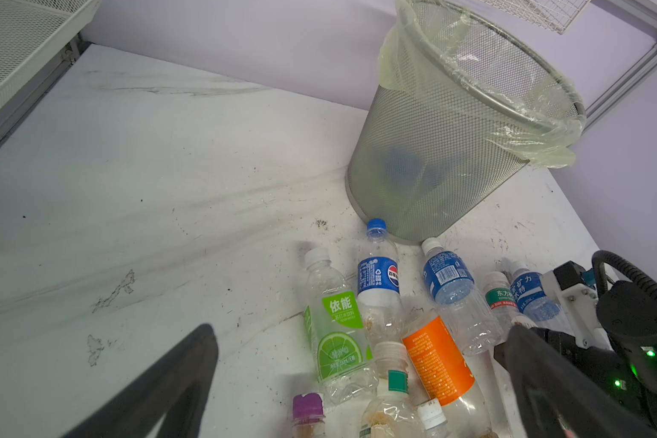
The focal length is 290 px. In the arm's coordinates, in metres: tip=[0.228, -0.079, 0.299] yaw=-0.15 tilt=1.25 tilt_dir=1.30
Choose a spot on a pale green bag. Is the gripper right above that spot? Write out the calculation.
Pale green bag: at (556, 148)
Going straight down, the gripper lands at: (259, 432)
Error right in the picture: about 0.235 m
Error up in the picture: about 0.210 m
Picture right, in the arm's axes = (cos(yaw), sin(yaw)) = (cos(-0.15), sin(-0.15)) = (0.989, -0.149)
Picture up, in the arm's axes = (-sin(yaw), cos(yaw)) = (0.149, 0.989)
Move = error right * picture right + error up * picture up = 0.235 * (0.989, -0.149) + 0.210 * (0.149, 0.989) = (0.264, 0.173) m
Goal = tip + move = (0.228, -0.079) + (0.264, 0.173) = (0.492, 0.094) m
Distance to move = sqrt(0.264^2 + 0.173^2) = 0.316 m
Lined up (within 0.02 m)? 0.316 >= 0.02, so no
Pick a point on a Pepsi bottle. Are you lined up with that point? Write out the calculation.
Pepsi bottle: at (378, 276)
Going straight down, the gripper lands at: (259, 432)
Error right in the picture: about 0.110 m
Error up in the picture: about 0.146 m
Picture right, in the arm's axes = (cos(yaw), sin(yaw)) = (cos(-0.15), sin(-0.15)) = (0.989, -0.149)
Picture up, in the arm's axes = (-sin(yaw), cos(yaw)) = (0.149, 0.989)
Move = error right * picture right + error up * picture up = 0.110 * (0.989, -0.149) + 0.146 * (0.149, 0.989) = (0.131, 0.128) m
Goal = tip + move = (0.228, -0.079) + (0.131, 0.128) = (0.359, 0.049) m
Distance to move = sqrt(0.131^2 + 0.128^2) = 0.183 m
Lined up (within 0.02 m)? 0.183 >= 0.02, so no
